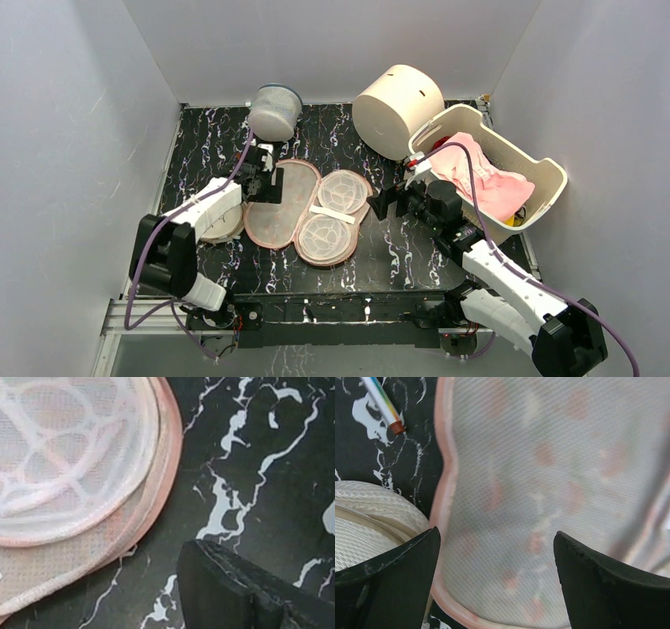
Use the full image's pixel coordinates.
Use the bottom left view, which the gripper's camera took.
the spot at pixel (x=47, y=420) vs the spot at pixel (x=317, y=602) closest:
The spot at pixel (x=317, y=602)
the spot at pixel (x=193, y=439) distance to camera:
0.342 m
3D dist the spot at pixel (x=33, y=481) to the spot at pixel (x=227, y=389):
0.132 m
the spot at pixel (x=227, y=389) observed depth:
0.355 m
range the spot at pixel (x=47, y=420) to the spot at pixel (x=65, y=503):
0.060 m
